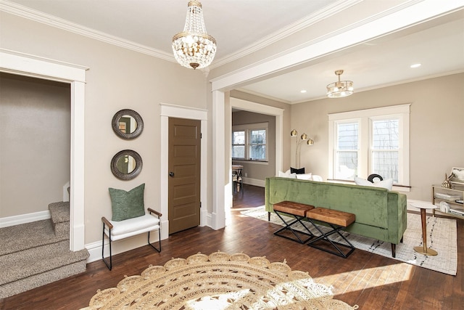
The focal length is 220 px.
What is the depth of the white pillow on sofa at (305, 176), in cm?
446.9
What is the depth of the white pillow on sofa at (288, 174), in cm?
455.5
